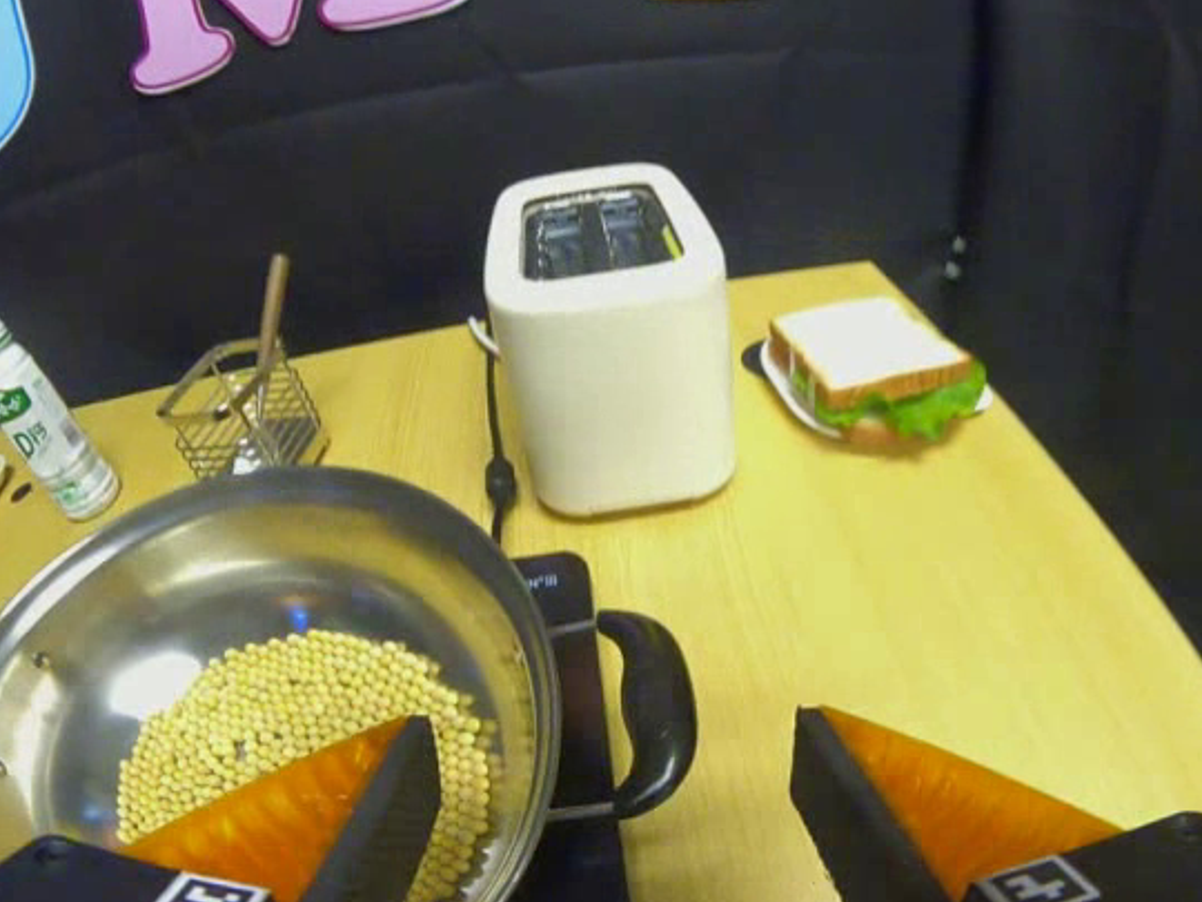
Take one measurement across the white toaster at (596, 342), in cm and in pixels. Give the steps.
Actual size ≈ 12.0 cm
Edge pixels: (498, 356), (732, 324)
Apparent size = √((732 − 498)² + (356 − 324)²) = 236 px
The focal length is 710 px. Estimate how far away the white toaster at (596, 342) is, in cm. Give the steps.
Depth = focal length × actual size / apparent size = 710 × 12.0 / 236 = 36.1 cm
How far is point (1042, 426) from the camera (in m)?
0.871
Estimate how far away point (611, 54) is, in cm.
66.5
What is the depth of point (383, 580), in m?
0.285
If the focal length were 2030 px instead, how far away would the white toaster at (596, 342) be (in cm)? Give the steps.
Depth = focal length × actual size / apparent size = 2030 × 12.0 / 236 = 103.2 cm
